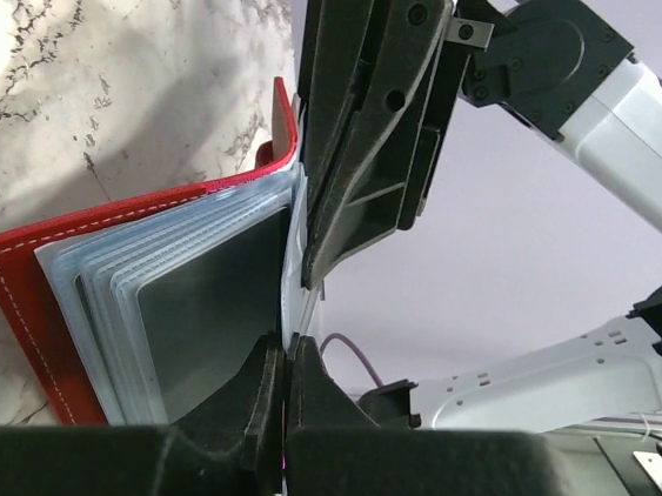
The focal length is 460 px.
the red card holder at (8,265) distance (gripper tips) (millimeters) = 80
